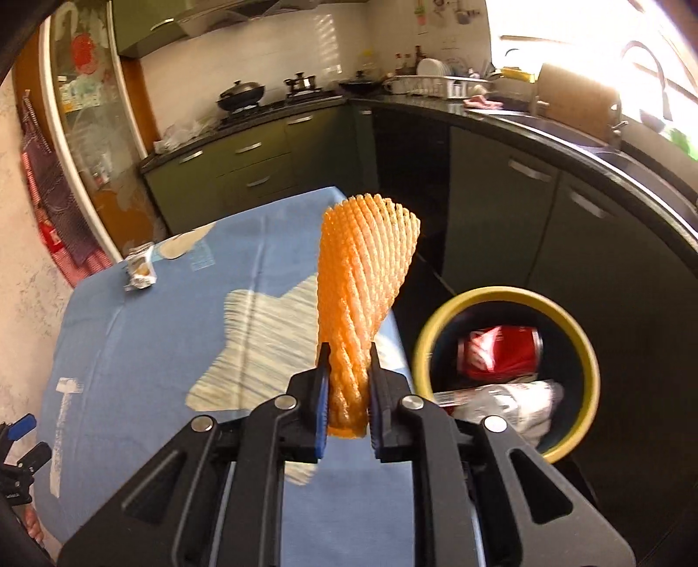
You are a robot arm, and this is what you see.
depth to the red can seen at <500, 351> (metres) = 0.297
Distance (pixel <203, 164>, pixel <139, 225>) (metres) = 0.494
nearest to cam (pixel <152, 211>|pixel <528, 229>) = pixel <528, 229>
